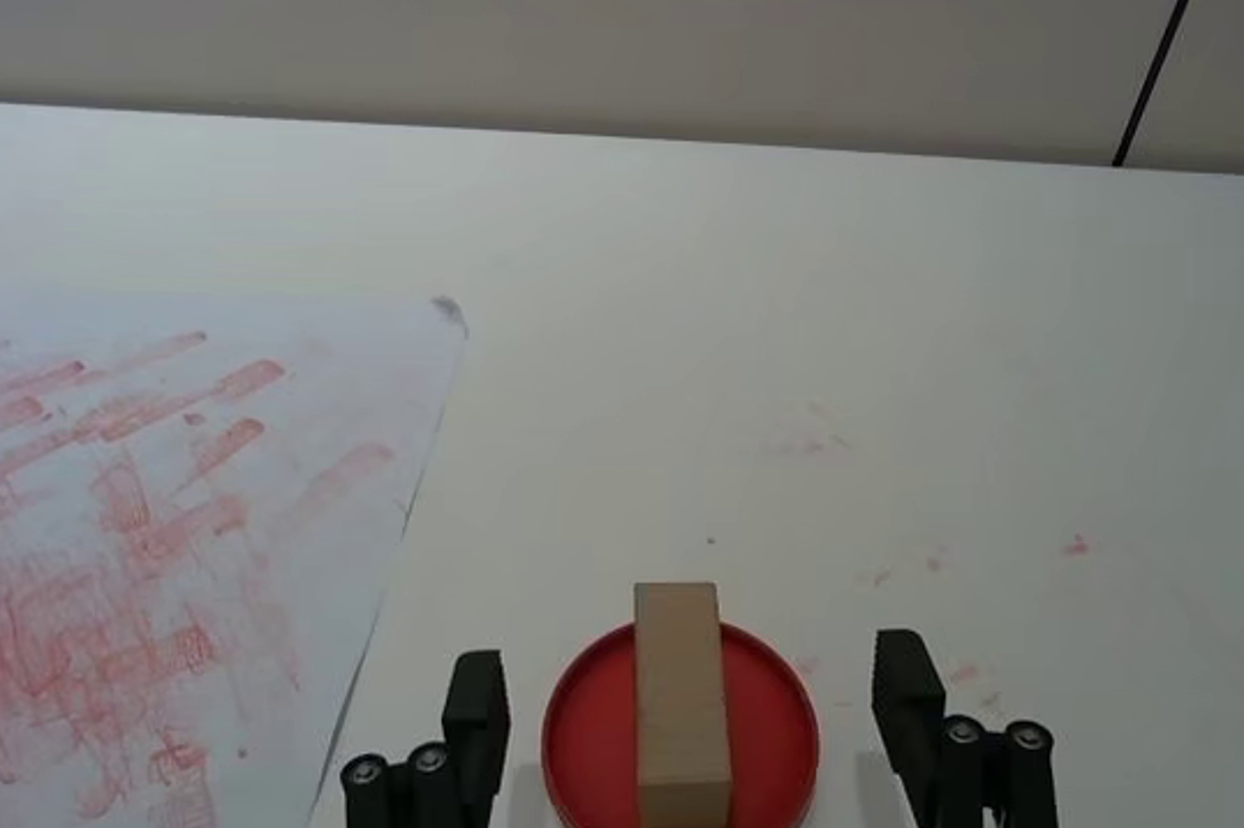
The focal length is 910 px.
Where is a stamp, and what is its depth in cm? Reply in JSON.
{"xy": [680, 706], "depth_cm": 19.4}
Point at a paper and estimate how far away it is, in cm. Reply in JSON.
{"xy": [135, 574], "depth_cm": 25.1}
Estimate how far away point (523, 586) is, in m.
0.253
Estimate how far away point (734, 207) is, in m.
0.373
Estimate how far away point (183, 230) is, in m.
0.357
